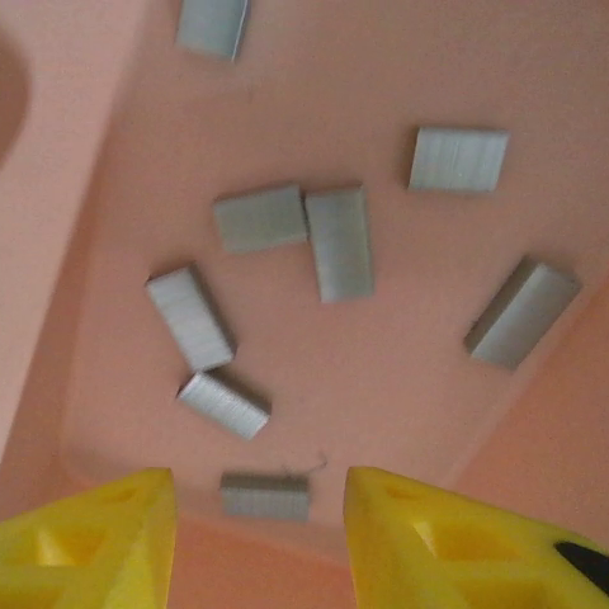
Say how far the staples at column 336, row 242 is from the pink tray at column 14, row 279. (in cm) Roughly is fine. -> 7 centimetres
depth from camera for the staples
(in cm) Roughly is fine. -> 11 centimetres
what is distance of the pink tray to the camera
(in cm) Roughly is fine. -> 10 centimetres
